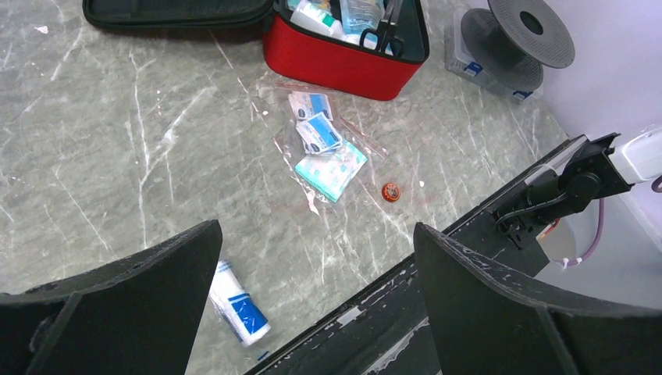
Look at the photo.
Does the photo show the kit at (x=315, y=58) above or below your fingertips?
Above.
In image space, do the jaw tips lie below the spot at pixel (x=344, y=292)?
No.
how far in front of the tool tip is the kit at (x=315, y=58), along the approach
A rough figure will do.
33 centimeters.
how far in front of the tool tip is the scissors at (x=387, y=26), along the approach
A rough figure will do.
37 centimeters.
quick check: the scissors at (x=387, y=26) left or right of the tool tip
Right.
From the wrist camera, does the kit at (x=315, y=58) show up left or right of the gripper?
Left.
